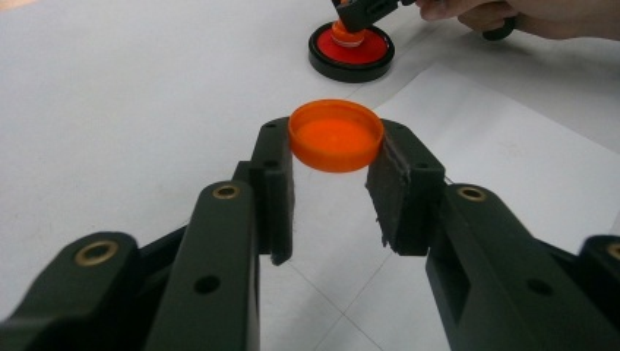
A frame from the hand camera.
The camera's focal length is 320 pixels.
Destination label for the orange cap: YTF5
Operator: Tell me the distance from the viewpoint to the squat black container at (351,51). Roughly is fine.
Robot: 25 cm
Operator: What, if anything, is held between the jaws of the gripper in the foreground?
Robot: A round orange cap.
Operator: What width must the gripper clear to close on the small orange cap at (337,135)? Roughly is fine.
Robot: 3 cm
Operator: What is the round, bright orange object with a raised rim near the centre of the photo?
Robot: It appears to be a shallow orange plastic cap or lid.
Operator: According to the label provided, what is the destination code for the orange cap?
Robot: YTF5
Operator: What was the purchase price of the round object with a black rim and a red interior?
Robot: The photo cannot show its price.
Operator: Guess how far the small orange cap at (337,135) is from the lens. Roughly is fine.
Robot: 11 cm
